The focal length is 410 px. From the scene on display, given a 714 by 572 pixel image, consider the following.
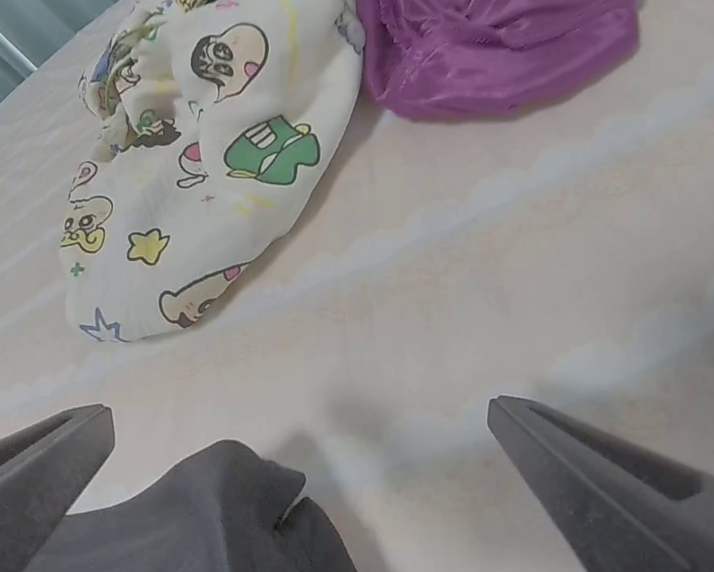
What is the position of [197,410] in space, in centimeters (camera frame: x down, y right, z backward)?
(5.6, -6.8, -17.2)

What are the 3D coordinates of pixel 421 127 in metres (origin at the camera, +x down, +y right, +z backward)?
(-0.076, 0.033, -0.193)

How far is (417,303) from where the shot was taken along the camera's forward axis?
0.514ft

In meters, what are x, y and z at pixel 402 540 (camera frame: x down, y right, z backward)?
(0.080, 0.016, -0.124)

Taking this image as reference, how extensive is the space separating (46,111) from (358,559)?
772mm

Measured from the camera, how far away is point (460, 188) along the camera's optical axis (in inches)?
6.67

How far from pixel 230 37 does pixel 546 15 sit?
0.15 metres

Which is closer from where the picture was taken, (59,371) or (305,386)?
(305,386)

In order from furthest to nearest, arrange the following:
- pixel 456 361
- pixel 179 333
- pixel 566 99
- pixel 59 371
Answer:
pixel 59 371, pixel 179 333, pixel 566 99, pixel 456 361

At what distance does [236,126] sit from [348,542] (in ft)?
0.60

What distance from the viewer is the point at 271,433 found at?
0.16m

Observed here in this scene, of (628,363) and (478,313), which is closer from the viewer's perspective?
(628,363)

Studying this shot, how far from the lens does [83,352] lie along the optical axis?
0.715ft

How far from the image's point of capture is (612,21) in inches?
6.06

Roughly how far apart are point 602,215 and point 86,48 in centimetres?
95.8

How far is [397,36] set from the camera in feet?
0.63

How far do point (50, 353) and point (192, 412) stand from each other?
142 millimetres

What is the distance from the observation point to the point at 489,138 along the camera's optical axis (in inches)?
6.84

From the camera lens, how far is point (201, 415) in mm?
170

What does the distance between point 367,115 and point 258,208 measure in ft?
0.27

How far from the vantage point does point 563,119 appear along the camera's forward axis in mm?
162

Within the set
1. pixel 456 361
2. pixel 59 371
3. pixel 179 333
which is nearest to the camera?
pixel 456 361

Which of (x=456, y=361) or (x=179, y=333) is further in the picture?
(x=179, y=333)
